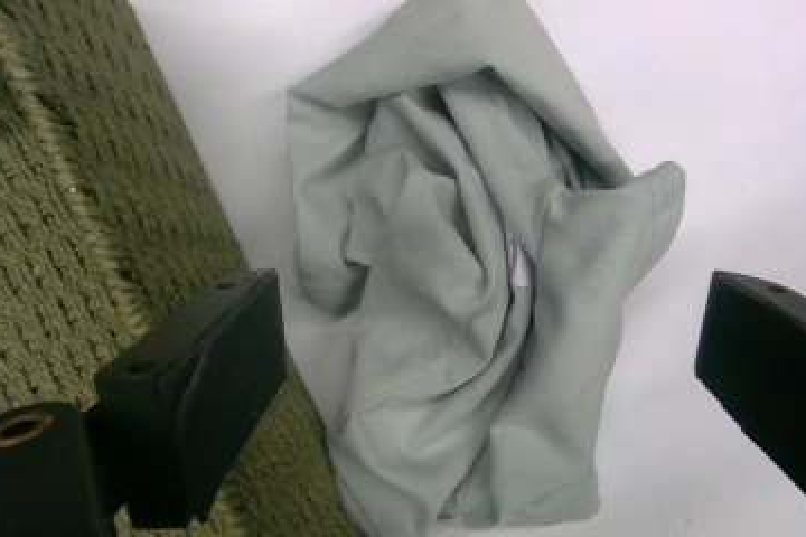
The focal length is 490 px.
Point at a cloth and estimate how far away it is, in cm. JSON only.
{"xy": [486, 229], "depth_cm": 18.6}
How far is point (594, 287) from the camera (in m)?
0.179
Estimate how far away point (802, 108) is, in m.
0.279
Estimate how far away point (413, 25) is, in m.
0.199
